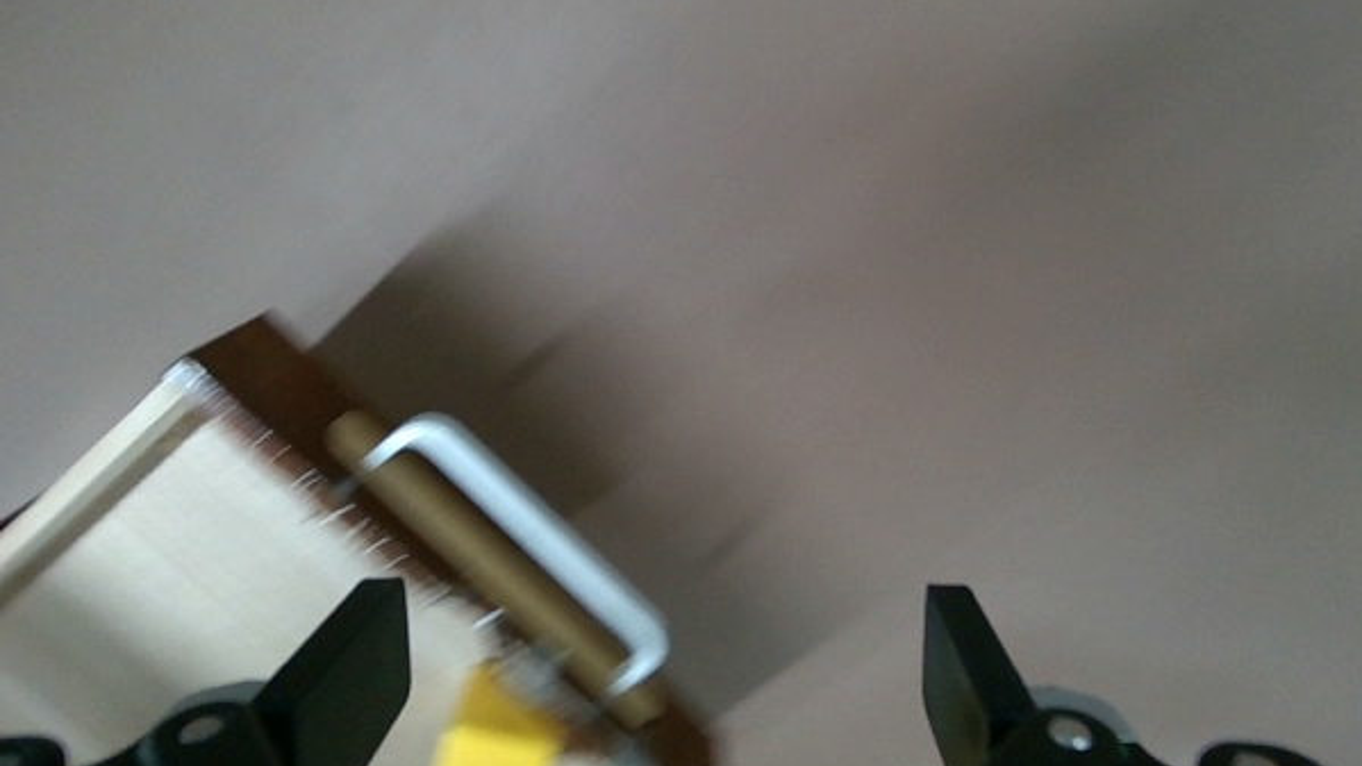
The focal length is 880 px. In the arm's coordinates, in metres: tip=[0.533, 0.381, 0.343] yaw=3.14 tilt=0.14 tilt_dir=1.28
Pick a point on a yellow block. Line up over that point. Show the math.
Yellow block: pixel (496, 751)
Spot straight below the gripper: (732, 238)
Error right in the picture ≈ -0.108 m
Error up in the picture ≈ -0.211 m
Picture right, in the arm's axes = (cos(yaw), sin(yaw)) = (cos(3.14), sin(3.14)) = (-1.000, 0.002)
Picture up, in the arm's axes = (-sin(yaw), cos(yaw)) = (-0.002, -1.000)
Move = error right · picture right + error up · picture up = -0.108 · (-1.000, 0.002) + (-0.211) · (-0.002, -1.000) = (0.108, 0.211) m
New position = tip + move = (0.533, 0.381) + (0.108, 0.211) = (0.641, 0.592) m
Distance to move = √(0.108² + 0.211²) = 0.237 m
Already lined up (within 0.02 m)? 0.237 ≥ 0.02, so no
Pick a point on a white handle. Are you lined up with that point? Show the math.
White handle: pixel (437, 437)
Spot straight below the gripper: (732, 238)
Error right in the picture ≈ -0.124 m
Error up in the picture ≈ -0.058 m
Picture right, in the arm's axes = (cos(yaw), sin(yaw)) = (cos(3.14), sin(3.14)) = (-1.000, 0.002)
Picture up, in the arm's axes = (-sin(yaw), cos(yaw)) = (-0.002, -1.000)
Move = error right · picture right + error up · picture up = -0.124 · (-1.000, 0.002) + (-0.058) · (-0.002, -1.000) = (0.124, 0.058) m
New position = tip + move = (0.533, 0.381) + (0.124, 0.058) = (0.657, 0.439) m
Distance to move = √(0.124² + 0.058²) = 0.137 m
Lined up (within 0.02 m)? 0.137 ≥ 0.02, so no
